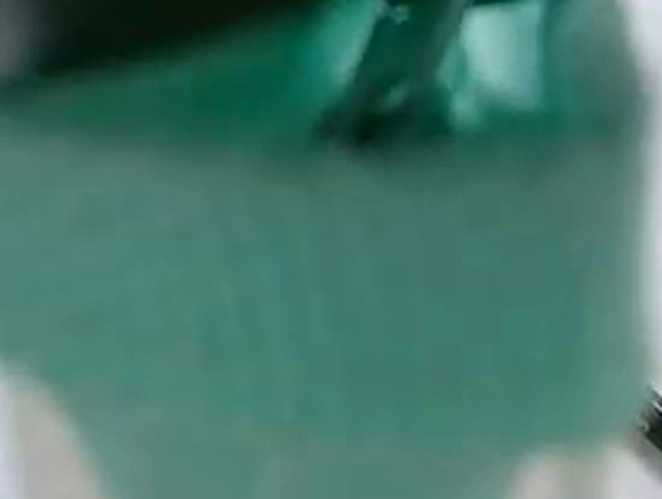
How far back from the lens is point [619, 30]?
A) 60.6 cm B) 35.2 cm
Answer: B) 35.2 cm
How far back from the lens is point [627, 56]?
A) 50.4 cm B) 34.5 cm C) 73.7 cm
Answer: B) 34.5 cm
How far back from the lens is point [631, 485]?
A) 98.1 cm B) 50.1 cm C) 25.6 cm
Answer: C) 25.6 cm
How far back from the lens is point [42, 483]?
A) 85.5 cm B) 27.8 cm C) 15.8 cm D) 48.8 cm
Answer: B) 27.8 cm
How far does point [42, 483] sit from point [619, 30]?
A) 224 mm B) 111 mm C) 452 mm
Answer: A) 224 mm
